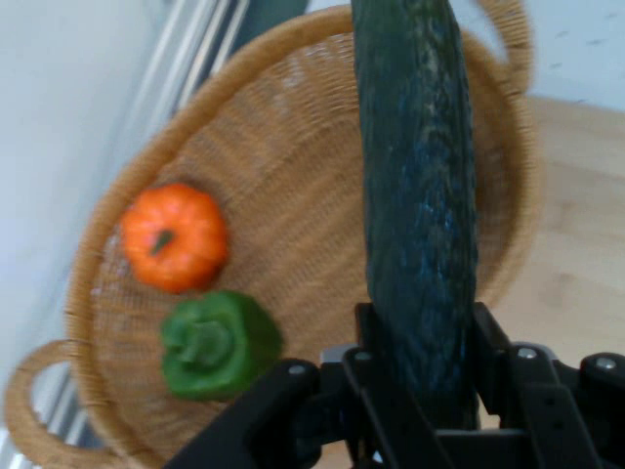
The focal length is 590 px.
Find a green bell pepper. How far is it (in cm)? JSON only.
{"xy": [215, 344], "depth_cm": 38.2}
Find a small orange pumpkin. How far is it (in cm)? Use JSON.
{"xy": [177, 238], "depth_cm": 43.0}
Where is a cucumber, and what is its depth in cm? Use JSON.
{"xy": [415, 185], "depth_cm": 15.7}
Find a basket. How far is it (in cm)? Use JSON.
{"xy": [292, 156], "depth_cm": 47.5}
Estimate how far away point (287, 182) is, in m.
0.472
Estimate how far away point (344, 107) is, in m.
0.464
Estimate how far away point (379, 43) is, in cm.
16.5
